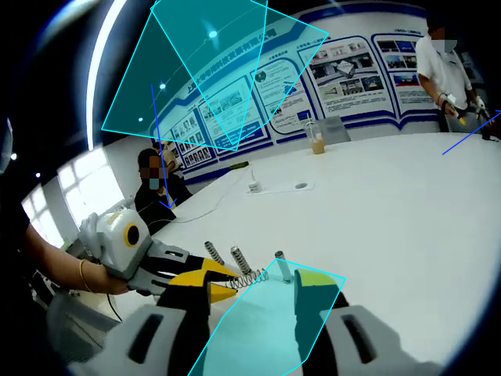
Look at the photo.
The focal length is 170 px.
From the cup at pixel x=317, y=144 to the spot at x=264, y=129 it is 1.73 meters.
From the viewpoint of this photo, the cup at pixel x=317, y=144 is 0.77 meters away.
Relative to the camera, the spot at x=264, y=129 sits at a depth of 2.34 meters.
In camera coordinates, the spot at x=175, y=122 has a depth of 3.23 meters.
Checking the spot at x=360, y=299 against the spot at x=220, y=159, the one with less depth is the spot at x=360, y=299.
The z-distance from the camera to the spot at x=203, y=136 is 3.03 meters.
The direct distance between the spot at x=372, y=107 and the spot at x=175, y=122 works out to 3.76 meters.
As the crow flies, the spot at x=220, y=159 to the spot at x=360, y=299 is 3.17 meters.
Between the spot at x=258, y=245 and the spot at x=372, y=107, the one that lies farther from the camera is the spot at x=372, y=107.
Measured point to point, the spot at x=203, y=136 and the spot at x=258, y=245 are 3.14 meters apart.
